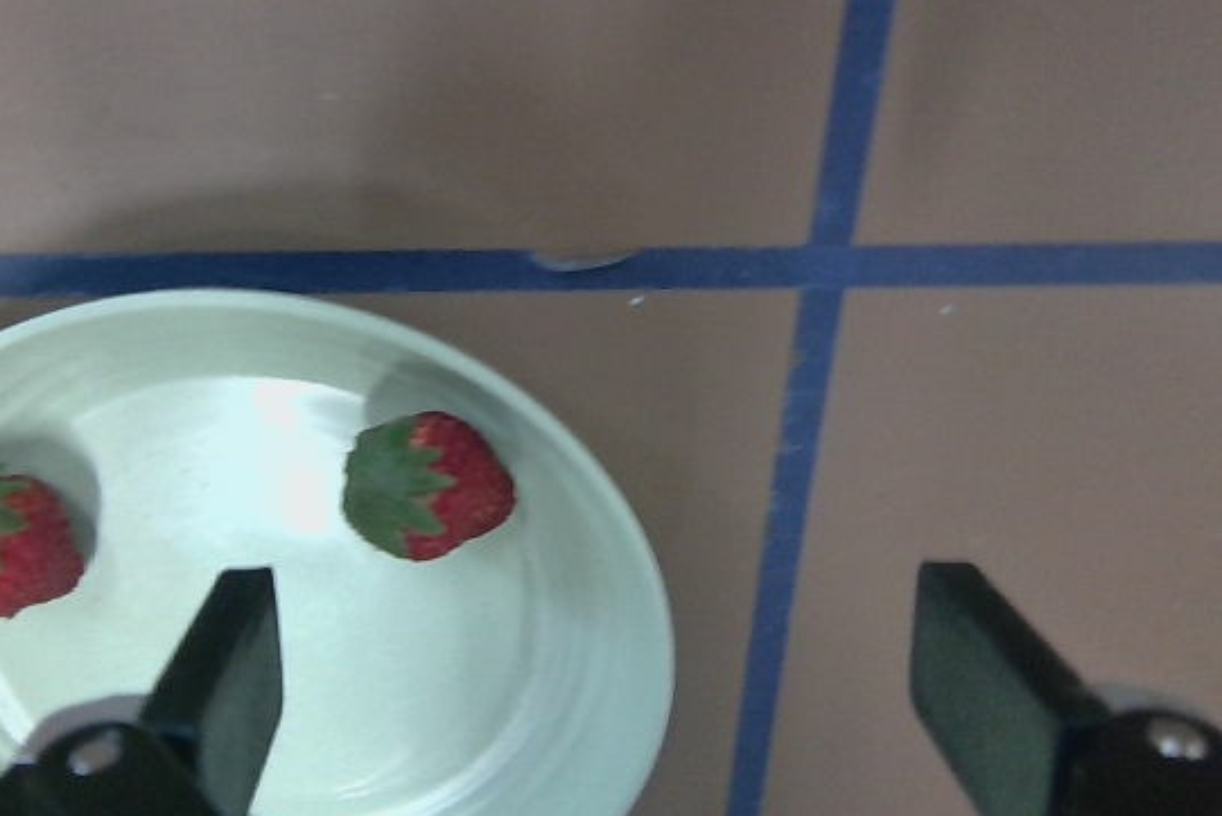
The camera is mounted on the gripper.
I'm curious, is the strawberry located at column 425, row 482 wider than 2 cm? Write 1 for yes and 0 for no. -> 1
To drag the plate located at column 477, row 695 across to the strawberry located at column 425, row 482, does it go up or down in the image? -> up
